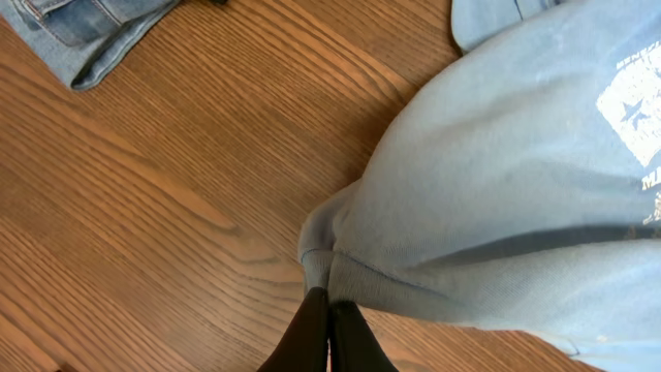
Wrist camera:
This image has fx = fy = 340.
Between the surface at 488,230 and the blue T-shirt located at 496,196, the distance is 0.022 meters.
Measured point to point, the surface at 290,114 and the surface at 631,113 are 0.226 meters apart.
In this image, the depth of the blue T-shirt located at 496,196 is roughly 0.213 meters.
Relative to the camera, the surface at 450,234 sits at a depth of 0.210 meters.
